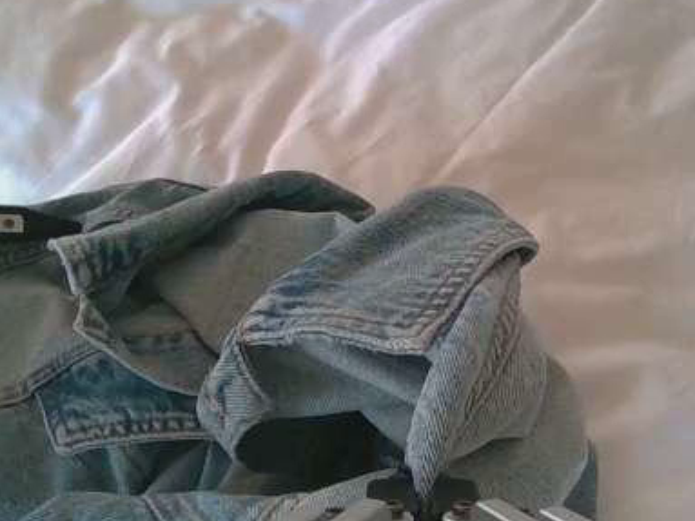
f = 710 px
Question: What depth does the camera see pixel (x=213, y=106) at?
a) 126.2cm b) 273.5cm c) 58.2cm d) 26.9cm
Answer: c)

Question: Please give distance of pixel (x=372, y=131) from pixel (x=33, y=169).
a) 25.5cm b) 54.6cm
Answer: a)

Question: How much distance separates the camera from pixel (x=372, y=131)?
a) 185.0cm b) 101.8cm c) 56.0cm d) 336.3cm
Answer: c)

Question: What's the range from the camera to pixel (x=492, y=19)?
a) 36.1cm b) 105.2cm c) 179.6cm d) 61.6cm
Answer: d)

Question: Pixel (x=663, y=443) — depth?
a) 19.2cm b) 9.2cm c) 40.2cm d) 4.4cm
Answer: c)

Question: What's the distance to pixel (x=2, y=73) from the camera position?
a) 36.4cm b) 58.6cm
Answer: b)

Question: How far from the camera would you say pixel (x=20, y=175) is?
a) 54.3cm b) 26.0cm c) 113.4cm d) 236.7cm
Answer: a)

